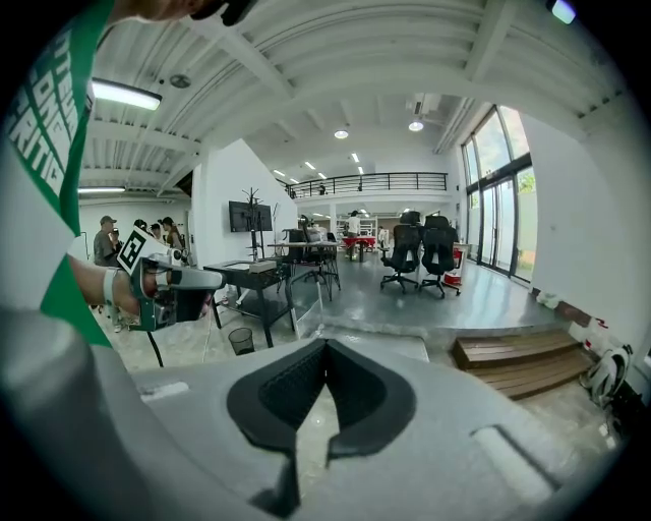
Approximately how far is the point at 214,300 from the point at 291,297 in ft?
4.64

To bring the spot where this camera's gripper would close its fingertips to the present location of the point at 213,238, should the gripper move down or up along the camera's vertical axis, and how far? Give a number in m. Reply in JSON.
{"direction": "up", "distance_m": 0.434}

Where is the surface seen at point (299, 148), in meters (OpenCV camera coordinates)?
(-1.312, -5.449, 6.264)

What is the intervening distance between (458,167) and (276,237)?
7.03m

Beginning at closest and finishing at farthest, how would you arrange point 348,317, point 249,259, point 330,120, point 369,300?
point 348,317 → point 369,300 → point 249,259 → point 330,120

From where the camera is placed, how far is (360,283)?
2.69 m

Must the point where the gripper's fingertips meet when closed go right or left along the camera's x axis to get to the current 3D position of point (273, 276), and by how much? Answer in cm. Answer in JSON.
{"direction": "left", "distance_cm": 51.1}

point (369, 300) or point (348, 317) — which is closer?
point (348, 317)

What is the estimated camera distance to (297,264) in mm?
4380

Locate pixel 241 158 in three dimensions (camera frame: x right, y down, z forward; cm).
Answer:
(-210.9, -258.6, 308.8)

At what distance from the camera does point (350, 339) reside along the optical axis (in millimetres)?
1399

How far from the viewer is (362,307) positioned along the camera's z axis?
180.5cm

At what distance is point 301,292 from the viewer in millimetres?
2344

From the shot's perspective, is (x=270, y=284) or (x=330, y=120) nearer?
(x=270, y=284)

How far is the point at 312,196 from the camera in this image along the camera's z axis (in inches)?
268.05

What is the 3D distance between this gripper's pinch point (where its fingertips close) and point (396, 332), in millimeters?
1608

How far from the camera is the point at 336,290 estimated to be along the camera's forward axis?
2.39 meters

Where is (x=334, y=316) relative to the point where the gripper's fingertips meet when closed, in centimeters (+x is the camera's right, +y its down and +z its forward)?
(8.1, 53.3, 152.3)

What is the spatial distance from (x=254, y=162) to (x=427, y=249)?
453.5 centimetres

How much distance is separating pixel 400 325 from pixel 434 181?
22.479 feet

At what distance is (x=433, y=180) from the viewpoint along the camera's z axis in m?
5.39

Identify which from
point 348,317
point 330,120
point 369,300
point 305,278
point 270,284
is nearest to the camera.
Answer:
point 270,284

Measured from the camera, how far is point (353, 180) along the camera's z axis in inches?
256.27

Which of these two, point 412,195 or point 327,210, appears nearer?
point 412,195

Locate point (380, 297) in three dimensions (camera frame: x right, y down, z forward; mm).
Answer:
(750, 483, 2072)

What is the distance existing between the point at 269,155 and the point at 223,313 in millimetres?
7751

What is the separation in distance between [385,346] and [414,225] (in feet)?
5.33
